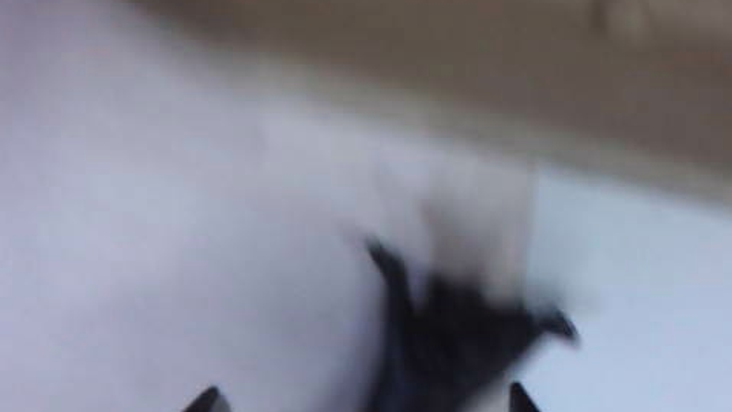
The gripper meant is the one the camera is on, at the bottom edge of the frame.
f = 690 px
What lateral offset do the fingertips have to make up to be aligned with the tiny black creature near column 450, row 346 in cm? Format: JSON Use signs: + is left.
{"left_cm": -1.1}

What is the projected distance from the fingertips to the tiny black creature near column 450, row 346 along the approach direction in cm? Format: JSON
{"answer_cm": 3.1}

